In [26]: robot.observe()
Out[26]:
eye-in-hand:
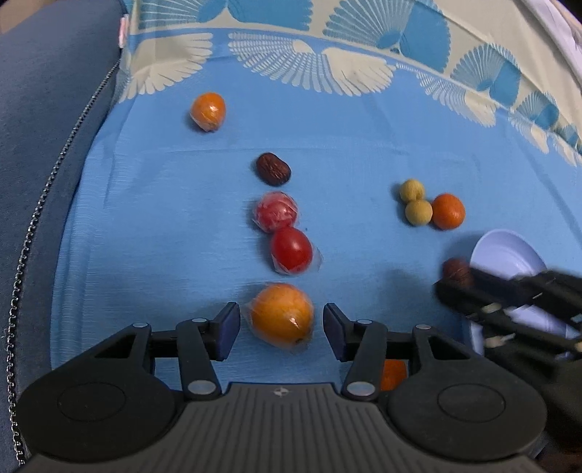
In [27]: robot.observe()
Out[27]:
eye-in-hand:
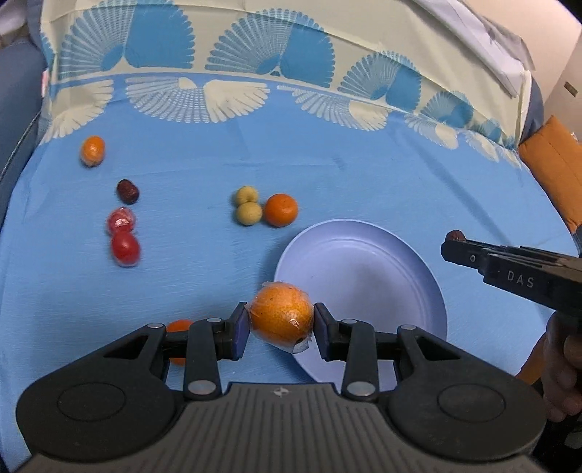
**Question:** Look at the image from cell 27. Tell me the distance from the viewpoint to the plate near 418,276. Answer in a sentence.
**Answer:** I'd say 11.8 inches.

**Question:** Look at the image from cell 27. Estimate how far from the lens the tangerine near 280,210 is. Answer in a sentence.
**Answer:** It's 11.8 inches away.

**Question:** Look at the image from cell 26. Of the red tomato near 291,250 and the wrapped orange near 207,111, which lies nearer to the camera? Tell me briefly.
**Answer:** The red tomato, I think.

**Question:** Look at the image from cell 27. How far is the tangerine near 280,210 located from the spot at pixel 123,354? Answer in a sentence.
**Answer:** They're about 9.6 inches apart.

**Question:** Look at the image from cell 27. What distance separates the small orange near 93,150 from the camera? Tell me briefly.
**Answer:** Maybe 10.7 inches.

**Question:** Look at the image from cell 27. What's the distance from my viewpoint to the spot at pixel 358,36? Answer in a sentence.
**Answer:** The camera is 18.3 inches from the spot at pixel 358,36.

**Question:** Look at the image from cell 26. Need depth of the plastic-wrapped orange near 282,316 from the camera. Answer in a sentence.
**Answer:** It's roughly 5.9 inches from the lens.

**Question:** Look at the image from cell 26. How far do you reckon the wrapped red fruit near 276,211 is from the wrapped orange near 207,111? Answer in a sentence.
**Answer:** My estimate is 5.2 inches.

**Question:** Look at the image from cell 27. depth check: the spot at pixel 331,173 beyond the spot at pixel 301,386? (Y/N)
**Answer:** Y

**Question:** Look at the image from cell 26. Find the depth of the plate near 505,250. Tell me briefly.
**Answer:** 9.0 inches, roughly.

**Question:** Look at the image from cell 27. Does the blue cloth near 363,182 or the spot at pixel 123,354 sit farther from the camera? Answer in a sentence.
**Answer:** It would be the blue cloth near 363,182.

